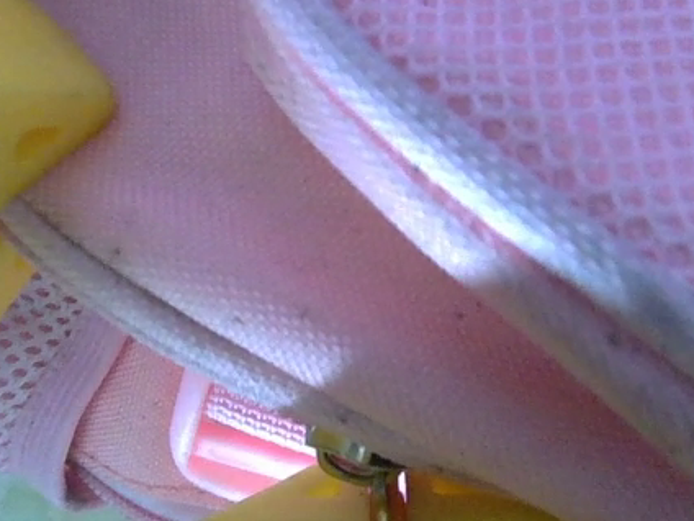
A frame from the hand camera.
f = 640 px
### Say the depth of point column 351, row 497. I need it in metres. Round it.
approx. 0.08 metres

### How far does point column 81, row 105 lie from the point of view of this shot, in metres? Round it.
approx. 0.06 metres

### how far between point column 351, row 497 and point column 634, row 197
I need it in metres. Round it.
approx. 0.05 metres

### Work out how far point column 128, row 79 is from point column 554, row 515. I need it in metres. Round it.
approx. 0.06 metres

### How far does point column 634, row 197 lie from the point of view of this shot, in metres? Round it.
approx. 0.06 metres

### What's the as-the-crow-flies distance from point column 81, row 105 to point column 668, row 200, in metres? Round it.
approx. 0.05 metres

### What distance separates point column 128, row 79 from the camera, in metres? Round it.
approx. 0.07 metres

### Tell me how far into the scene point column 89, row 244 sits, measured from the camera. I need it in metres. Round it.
approx. 0.06 metres

